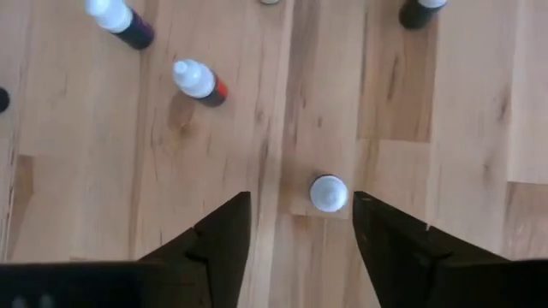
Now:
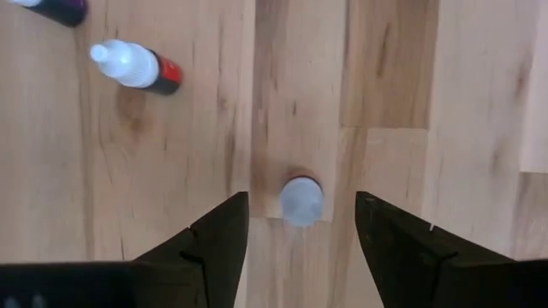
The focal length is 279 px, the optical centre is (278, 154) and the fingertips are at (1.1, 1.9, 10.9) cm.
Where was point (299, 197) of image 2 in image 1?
[321, 196]
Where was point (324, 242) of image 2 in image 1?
[341, 238]
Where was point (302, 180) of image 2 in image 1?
[325, 181]
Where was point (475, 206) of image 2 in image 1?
[470, 210]
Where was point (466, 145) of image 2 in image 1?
[461, 156]
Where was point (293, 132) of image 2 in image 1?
[317, 141]
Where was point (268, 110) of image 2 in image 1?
[297, 123]
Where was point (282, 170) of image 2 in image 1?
[308, 172]
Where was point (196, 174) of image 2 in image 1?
[233, 174]
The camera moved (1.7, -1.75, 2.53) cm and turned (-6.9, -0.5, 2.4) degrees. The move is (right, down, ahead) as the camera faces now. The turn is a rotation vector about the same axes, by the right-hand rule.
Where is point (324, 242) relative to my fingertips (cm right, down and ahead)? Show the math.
In image 1: (341, 238)
Lens distortion: small
Corrected for the turn = (341, 238) rotated by (6.9, 0.5, -2.4) degrees = (344, 200)
Disparity in y = 200 - 242 = -42 px
Pixels from centre = 200 - 154 = 46 px
Depth = (focal length * move down - pixels from centre * move ahead) / disparity = (279 * (-1.75) - 46 * 2.53) / (-42) = (-488.25 - 116.38) / (-42) = -604.63 / (-42) = 14.4 cm
Right of the camera = (x - centre x) * depth / focal length = (324 - 278) * 14.4 / 279 = 2.4 cm
Down from the camera = (y - centre y) * depth / focal length = (242 - 154) * 14.4 / 279 = 4.5 cm
Offset = (right, down, depth) - fingertips = (2.4, 4.5, 14.4) - (1.1, 1.9, 10.9) = (1.3, 2.6, 3.5) cm
Between the fingers? no
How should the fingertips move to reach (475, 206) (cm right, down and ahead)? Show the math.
In image 1: (470, 210)
Lens distortion: small
Corrected for the turn = (470, 210) rotated by (6.9, 0.5, -2.4) degrees = (472, 168)
Disparity in y = 168 - 206 = -38 px
Pixels from centre = 168 - 154 = 14 px
Depth = (focal length * move down - pixels from centre * move ahead) / disparity = (279 * (-1.75) - 14 * 2.53) / (-38) = (-488.25 - 35.42) / (-38) = -523.67 / (-38) = 13.8 cm
Right of the camera ≈ 9.9 cm
Down from the camera ≈ 2.6 cm
Offset = (right, down, depth) - fingertips = (9.9, 2.6, 13.8) - (1.1, 1.9, 10.9) = (8.8, 0.7, 2.9) cm
Between the fingers? no
